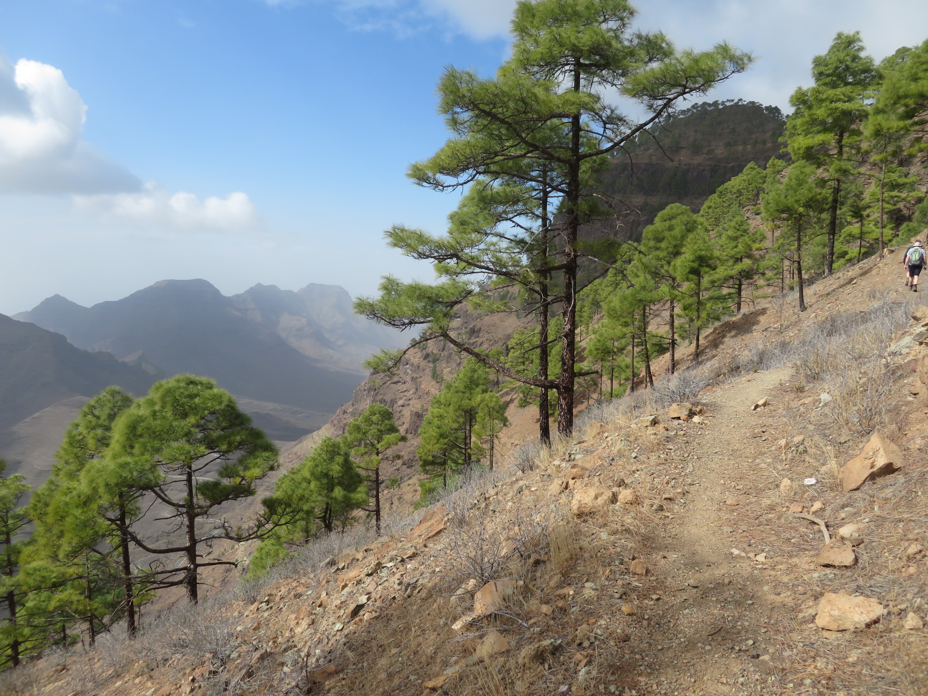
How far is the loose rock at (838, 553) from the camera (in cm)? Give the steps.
Edge pixels: (815, 558), (856, 561)
True size ≈ 27.6 cm
Size in pixels = √((856 − 815)² + (561 − 558)²) = 41 px
Focal length ≈ 420 px
Distance from the camera = focal length × true size ÷ size in pixels = 420 × 27.6 ÷ 41 = 282.7 cm
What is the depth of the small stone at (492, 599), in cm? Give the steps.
Edge pixels: (473, 604), (516, 586)
True size ≈ 36.6 cm
Size in pixels = √((516 − 473)² + (604 − 586)²) = 47 px
Distance from the camera = focal length × true size ÷ size in pixels = 420 × 36.6 ÷ 47 = 327.1 cm
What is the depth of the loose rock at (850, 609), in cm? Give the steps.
Edge pixels: (818, 603), (886, 613)
True size ≈ 37.8 cm
Size in pixels = √((886 − 818)² + (613 − 603)²) = 69 px
Distance from the camera = focal length × true size ÷ size in pixels = 420 × 37.8 ÷ 69 = 230.1 cm
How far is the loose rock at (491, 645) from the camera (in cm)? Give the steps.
Edge pixels: (474, 654), (506, 640)
True size ≈ 24.0 cm
Size in pixels = √((506 − 474)² + (654 − 640)²) = 35 px
Distance from the camera = focal length × true size ÷ size in pixels = 420 × 24.0 ÷ 35 = 288.0 cm
